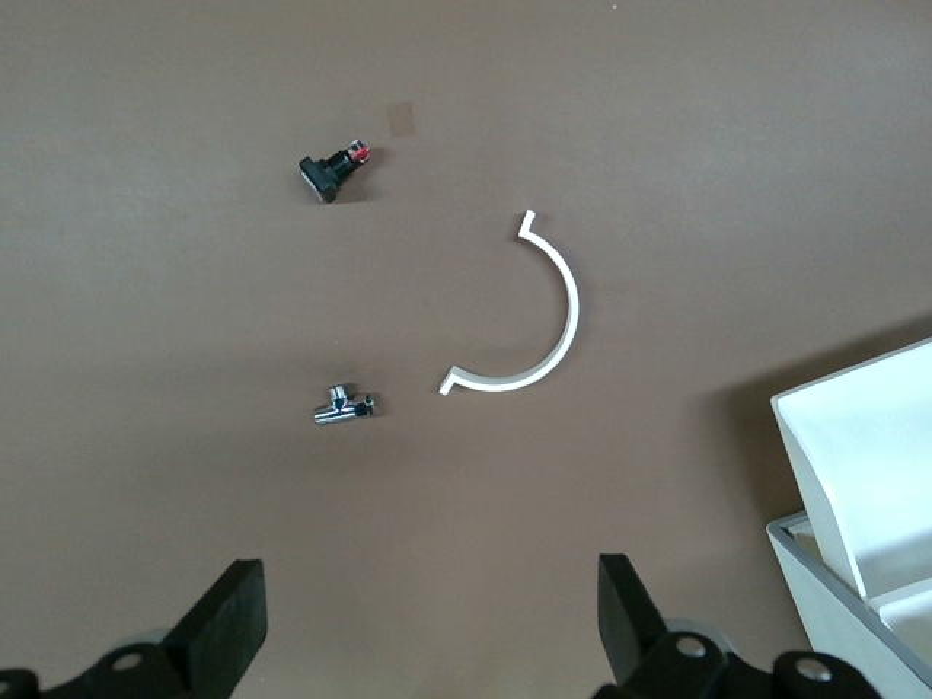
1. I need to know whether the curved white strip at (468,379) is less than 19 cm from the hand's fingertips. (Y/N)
N.
